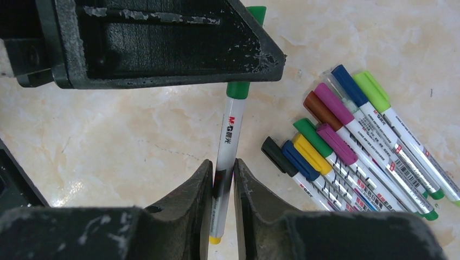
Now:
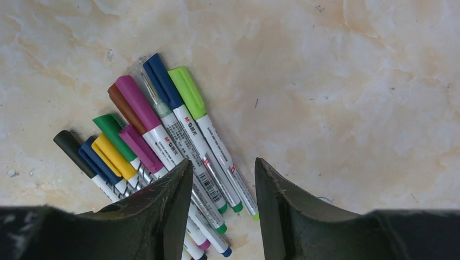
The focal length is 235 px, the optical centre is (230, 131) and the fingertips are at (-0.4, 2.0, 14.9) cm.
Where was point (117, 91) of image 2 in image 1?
[315, 97]
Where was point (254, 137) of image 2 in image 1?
[435, 123]
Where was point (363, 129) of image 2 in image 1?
out of view
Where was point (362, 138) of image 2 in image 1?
out of view
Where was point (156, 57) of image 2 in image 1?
[341, 67]
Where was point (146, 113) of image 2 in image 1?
[342, 110]
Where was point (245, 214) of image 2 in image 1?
[445, 203]
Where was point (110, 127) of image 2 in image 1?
[307, 128]
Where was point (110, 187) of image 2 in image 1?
[310, 183]
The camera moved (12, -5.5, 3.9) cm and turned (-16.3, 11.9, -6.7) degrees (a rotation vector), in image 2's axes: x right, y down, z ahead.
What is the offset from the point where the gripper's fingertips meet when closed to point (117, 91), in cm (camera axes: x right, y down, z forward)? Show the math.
Match in image 1: (315, 97)
Lens distortion: small
Corrected for the turn = (315, 97) rotated by (16.3, -11.9, 6.7) degrees = (275, 36)
Shift in x = 275 − 117 = 158 px
Pixels from centre = 275 − 230 = 45 px
Depth = (focal length × move right − pixels from centre × move ahead) / shift = (235 × 12 − 45 × 3.9) / 158 = (2820 − 175.5) / 158 = 2644.5 / 158 = 16.7 cm
Right of the camera = (x − centre x) × depth / focal length = (117 − 230) × 16.7 / 235 = -8.0 cm
Down from the camera = (y − centre y) × depth / focal length = (91 − 131) × 16.7 / 235 = -2.8 cm
From the fingertips = (right, down, depth) − fingertips = (-8.0, -2.8, 16.7) − (-0.4, 2.0, 14.9) = (-7.6, -4.8, 1.8) cm
Between the fingers? no
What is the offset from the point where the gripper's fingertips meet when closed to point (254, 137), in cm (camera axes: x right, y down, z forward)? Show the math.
Match in image 1: (435, 123)
Lens distortion: small
Corrected for the turn = (435, 123) rotated by (16.3, -11.9, 6.7) degrees = (370, 79)
Shift in x = 370 − 254 = 116 px
Pixels from centre = 370 − 230 = 140 px
Depth = (focal length × move right − pixels from centre × move ahead) / shift = (235 × 12 − 140 × 3.9) / 116 = (2820 − 546) / 116 = 2274 / 116 = 19.6 cm
Right of the camera = (x − centre x) × depth / focal length = (254 − 230) × 19.6 / 235 = 2.0 cm
Down from the camera = (y − centre y) × depth / focal length = (137 − 131) × 19.6 / 235 = 0.5 cm
From the fingertips = (right, down, depth) − fingertips = (2.0, 0.5, 19.6) − (-0.4, 2.0, 14.9) = (2.4, -1.5, 4.7) cm
Between the fingers? no
